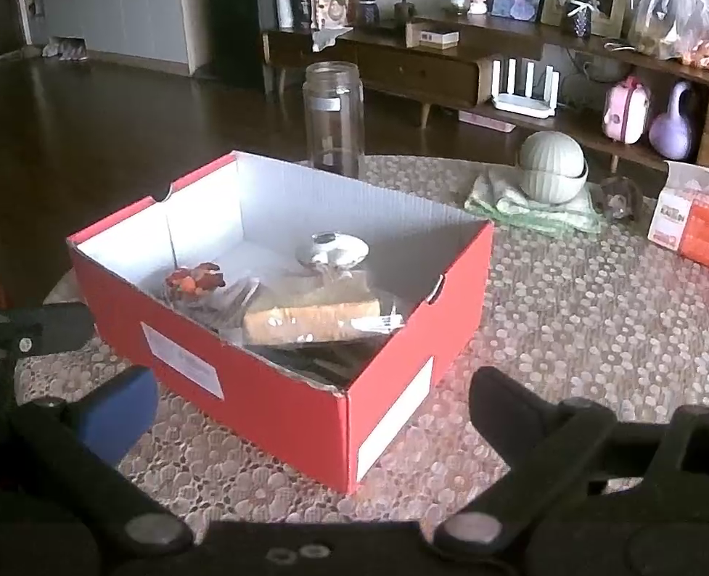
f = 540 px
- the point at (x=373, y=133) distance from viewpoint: 83.9 inches
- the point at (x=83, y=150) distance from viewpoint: 87.9 inches
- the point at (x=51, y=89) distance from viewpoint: 125.5 inches
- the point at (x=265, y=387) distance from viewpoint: 12.1 inches
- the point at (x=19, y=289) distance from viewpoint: 56.1 inches
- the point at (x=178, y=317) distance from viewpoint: 12.8 inches
